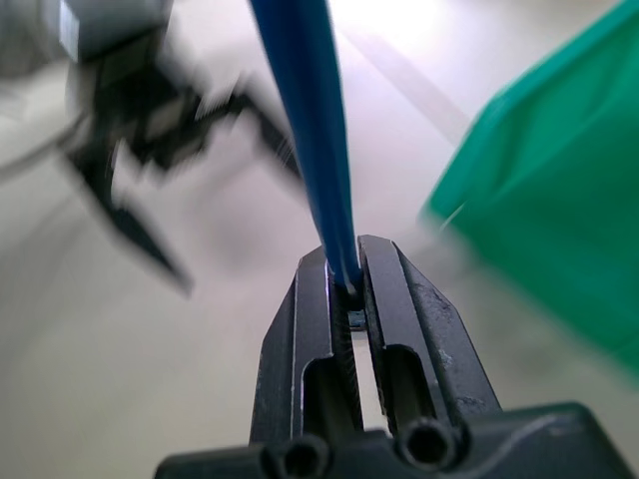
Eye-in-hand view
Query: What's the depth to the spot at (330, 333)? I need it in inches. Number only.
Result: 2.7
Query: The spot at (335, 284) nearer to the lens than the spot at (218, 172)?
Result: Yes.
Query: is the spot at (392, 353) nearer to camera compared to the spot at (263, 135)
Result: Yes.
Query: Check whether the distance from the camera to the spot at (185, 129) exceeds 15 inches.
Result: No.
